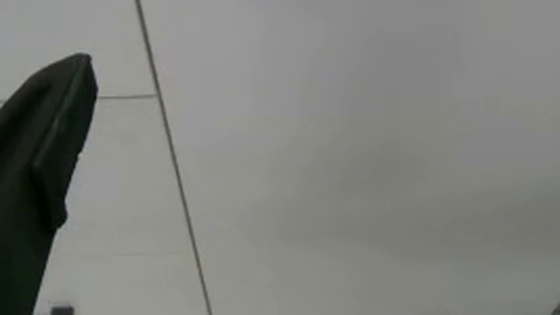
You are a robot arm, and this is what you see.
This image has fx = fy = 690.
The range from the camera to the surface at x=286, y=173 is 510 millimetres.
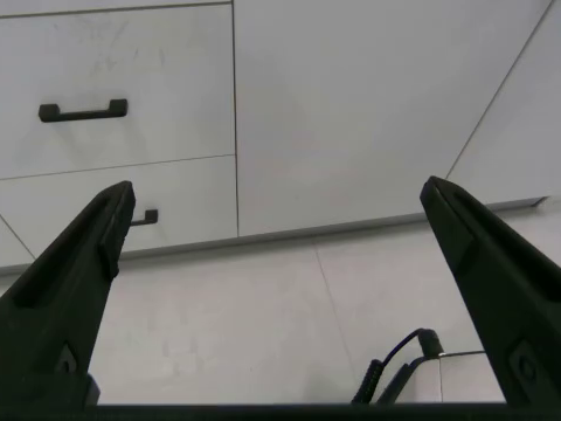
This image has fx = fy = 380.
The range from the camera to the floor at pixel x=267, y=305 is 760 millimetres.
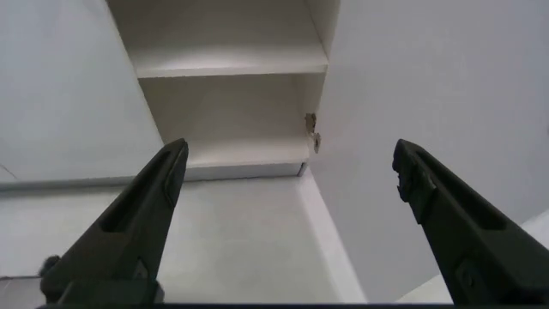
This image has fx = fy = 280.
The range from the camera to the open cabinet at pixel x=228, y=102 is 806 millimetres.
